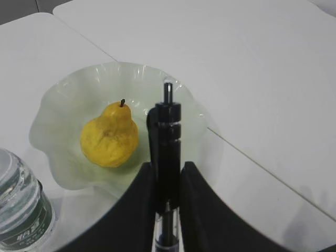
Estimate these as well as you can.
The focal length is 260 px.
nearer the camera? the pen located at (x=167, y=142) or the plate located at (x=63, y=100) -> the pen
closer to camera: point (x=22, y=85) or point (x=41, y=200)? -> point (x=41, y=200)
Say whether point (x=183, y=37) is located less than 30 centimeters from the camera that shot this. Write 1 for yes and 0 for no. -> 0
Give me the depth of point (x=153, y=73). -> 40.5 centimeters
